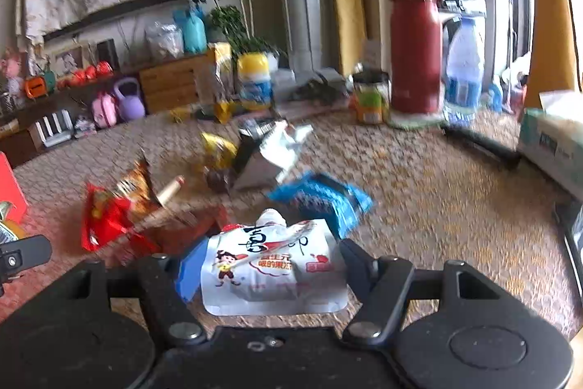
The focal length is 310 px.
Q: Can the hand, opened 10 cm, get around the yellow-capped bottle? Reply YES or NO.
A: YES
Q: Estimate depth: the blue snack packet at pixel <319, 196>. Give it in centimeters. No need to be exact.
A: 29 cm, roughly.
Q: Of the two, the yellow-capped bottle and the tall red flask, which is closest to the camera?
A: Pretty sure it's the tall red flask.
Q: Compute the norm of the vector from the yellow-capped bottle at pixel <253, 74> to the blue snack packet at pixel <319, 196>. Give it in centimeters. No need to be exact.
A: About 34 cm apart.
